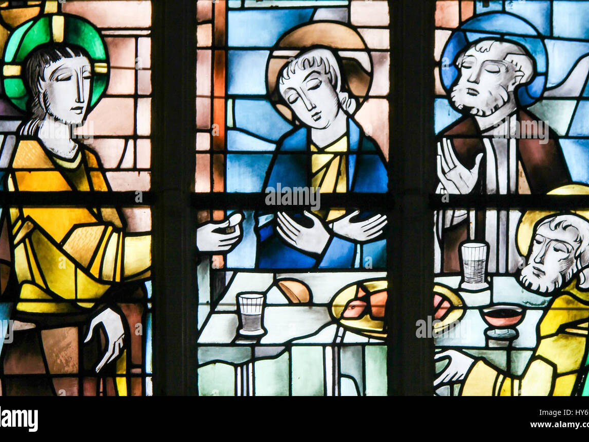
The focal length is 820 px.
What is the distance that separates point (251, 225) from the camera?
428 cm

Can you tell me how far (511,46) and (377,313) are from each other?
1.60m

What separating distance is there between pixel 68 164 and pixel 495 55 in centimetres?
234

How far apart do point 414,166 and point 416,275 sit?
0.56 meters

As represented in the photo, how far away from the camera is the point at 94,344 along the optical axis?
4.19 meters

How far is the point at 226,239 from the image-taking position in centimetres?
426

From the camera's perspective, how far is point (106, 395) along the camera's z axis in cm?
416

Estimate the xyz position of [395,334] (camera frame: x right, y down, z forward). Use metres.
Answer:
(0.51, 0.58, 4.18)

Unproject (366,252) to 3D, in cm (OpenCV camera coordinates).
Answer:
(37, 16, 428)

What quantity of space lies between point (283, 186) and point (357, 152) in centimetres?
43

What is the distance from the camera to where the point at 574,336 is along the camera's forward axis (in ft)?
13.8

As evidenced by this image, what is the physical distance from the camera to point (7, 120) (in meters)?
4.34

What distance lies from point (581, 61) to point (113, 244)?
105 inches

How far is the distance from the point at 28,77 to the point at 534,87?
2.68m

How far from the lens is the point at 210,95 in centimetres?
435

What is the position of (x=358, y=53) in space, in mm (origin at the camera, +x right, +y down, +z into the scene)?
(344, -897, 4403)

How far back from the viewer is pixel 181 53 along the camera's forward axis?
4.27 metres

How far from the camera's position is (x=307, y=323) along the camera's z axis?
422 cm
